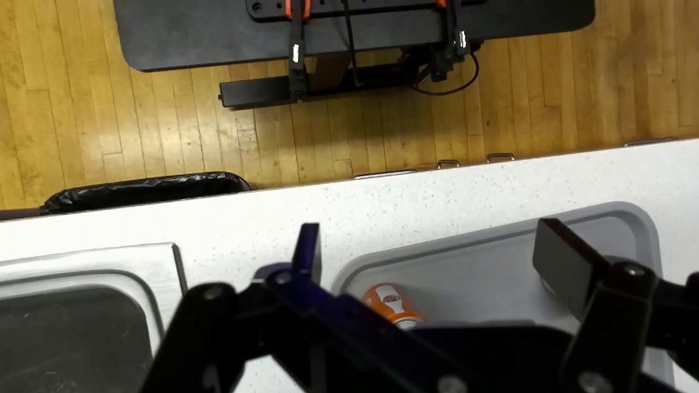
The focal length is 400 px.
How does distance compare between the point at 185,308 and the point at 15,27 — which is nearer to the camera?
the point at 185,308

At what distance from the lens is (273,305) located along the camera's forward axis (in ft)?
0.351

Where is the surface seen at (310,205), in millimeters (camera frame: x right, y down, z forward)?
(-48, 15, 451)

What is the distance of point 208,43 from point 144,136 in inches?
35.47

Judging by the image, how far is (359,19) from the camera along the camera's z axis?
19.35 inches

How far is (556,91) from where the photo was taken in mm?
1402

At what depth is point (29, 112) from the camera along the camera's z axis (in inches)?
46.59

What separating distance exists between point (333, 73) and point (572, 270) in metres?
0.836

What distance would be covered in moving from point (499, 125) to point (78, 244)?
4.200ft

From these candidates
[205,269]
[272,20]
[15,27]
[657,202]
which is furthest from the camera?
[15,27]

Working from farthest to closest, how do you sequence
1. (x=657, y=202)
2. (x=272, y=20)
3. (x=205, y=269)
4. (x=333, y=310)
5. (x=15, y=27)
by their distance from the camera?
(x=15, y=27) → (x=657, y=202) → (x=272, y=20) → (x=205, y=269) → (x=333, y=310)

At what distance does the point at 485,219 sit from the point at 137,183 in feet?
2.127

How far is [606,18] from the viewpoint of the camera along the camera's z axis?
1411 millimetres

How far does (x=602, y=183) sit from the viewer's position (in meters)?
0.496

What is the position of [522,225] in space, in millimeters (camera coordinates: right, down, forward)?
(199, 40, 468)

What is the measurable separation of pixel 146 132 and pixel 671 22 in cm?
185.8

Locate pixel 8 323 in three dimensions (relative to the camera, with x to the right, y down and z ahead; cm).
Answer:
(-46.2, 17.6, 53.4)

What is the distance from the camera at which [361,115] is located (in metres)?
1.320

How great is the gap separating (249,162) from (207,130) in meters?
0.163

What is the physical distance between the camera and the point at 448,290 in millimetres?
476

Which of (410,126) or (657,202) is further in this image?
(410,126)

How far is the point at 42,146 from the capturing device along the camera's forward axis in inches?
47.12

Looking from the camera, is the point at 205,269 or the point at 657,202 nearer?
the point at 205,269
